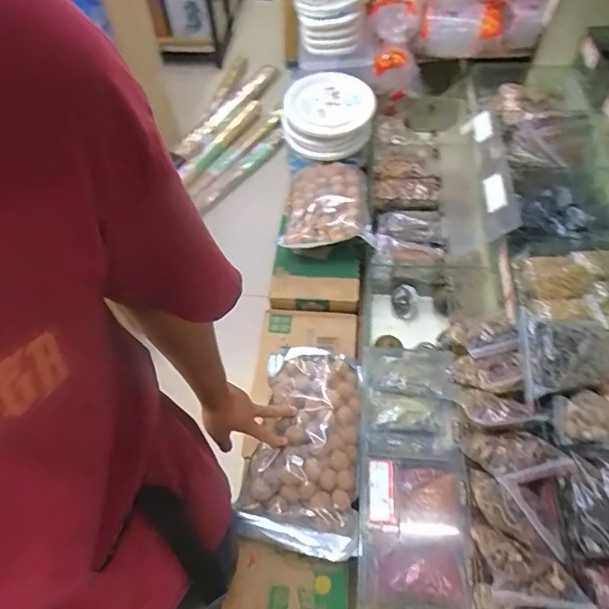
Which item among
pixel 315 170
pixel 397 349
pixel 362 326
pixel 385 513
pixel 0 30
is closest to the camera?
pixel 0 30

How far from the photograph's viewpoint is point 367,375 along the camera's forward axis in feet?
2.963

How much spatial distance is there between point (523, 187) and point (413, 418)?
2.076 feet

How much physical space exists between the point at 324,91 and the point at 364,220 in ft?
1.365

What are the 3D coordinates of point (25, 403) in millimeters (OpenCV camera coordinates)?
(-142, 50, 244)

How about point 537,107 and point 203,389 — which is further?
point 537,107

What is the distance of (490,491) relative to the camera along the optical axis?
691mm

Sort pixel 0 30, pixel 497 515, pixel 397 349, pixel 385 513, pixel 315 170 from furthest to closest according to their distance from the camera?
1. pixel 315 170
2. pixel 397 349
3. pixel 385 513
4. pixel 497 515
5. pixel 0 30

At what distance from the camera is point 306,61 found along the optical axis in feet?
4.306

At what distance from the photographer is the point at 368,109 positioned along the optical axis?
122.4cm

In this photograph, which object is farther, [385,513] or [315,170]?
[315,170]

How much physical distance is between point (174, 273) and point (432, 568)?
1.924ft

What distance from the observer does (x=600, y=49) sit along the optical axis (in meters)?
1.109

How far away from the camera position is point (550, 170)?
1038 mm

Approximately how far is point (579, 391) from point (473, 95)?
87.8 centimetres

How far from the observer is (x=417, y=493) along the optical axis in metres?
0.747

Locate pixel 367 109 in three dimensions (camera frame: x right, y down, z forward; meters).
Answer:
(0.160, -0.497, 1.224)

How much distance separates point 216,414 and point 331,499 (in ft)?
0.754

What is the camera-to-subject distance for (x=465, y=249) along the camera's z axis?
42.25 inches

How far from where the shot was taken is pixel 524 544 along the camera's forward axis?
2.019 ft

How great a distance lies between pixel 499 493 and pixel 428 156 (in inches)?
35.42

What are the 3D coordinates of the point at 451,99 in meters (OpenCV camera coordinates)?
(0.439, -0.611, 1.430)
